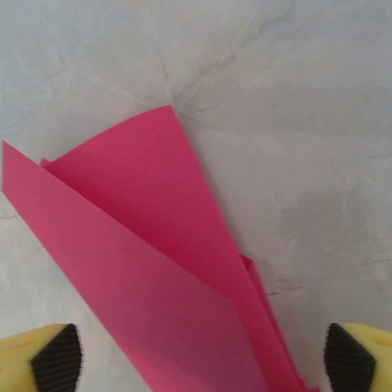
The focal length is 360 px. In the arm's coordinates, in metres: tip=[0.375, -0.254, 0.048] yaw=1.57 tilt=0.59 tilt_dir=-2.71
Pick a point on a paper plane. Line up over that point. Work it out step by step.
Paper plane: at (154, 251)
Spot straight below the gripper: (213, 330)
Error right in the picture ~ -0.017 m
Error up in the picture ~ 0.023 m
Picture right, in the arm's axes = (cos(yaw), sin(yaw)) = (cos(1.57), sin(1.57)) = (0.001, 1.000)
Picture up, in the arm's axes = (-sin(yaw), cos(yaw)) = (-1.000, 0.001)
Move = error right * picture right + error up * picture up = -0.017 * (0.001, 1.000) + 0.023 * (-1.000, 0.001) = (-0.023, -0.017) m
New position = tip + move = (0.375, -0.254) + (-0.023, -0.017) = (0.352, -0.271) m
Length of the move = sqrt((-0.023)**2 + (-0.017)**2) = 0.029 m
Lined up already (within 0.02 m)? 0.029 >= 0.02, so no
